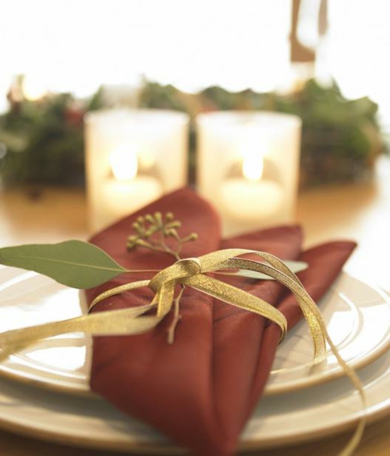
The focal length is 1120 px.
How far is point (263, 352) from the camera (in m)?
0.521
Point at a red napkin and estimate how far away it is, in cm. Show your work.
Location: (204, 333)
Endpoints: (149, 423), (259, 231)
Span in pixels = √((259 - 149)² + (423 - 231)²) = 221 px
Actual span ≈ 9.9 cm
Depth = focal length × actual span / span in pixels = 1120 × 9.9 / 221 = 50.2 cm
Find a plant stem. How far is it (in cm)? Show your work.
Location: (175, 317)
Endpoints: (169, 344), (182, 285)
Span in pixels = √((182 - 169)² + (344 - 285)²) = 60 px
Actual span ≈ 2.8 cm
Depth = focal length × actual span / span in pixels = 1120 × 2.8 / 60 = 52.3 cm
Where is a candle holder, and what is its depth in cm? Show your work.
Location: (249, 167)
Endpoints: (239, 111), (259, 227)
Span in pixels = √((259 - 239)² + (227 - 111)²) = 118 px
Actual span ≈ 9.8 cm
Depth = focal length × actual span / span in pixels = 1120 × 9.8 / 118 = 93.0 cm
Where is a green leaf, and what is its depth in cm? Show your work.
Location: (264, 276)
Endpoints: (218, 273), (308, 265)
Span in pixels = √((308 - 218)² + (273 - 265)²) = 90 px
Actual span ≈ 5.0 cm
Depth = focal length × actual span / span in pixels = 1120 × 5.0 / 90 = 62.2 cm
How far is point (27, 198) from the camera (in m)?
1.028
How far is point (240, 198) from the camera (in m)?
0.918
